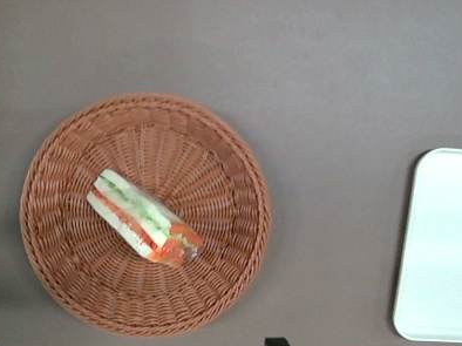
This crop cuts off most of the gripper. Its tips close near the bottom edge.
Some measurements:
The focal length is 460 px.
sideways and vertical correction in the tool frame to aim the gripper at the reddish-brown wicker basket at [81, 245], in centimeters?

13.1 centimeters to the left and 8.4 centimeters down

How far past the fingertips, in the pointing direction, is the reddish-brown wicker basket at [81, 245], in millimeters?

Approx. 408 millimeters

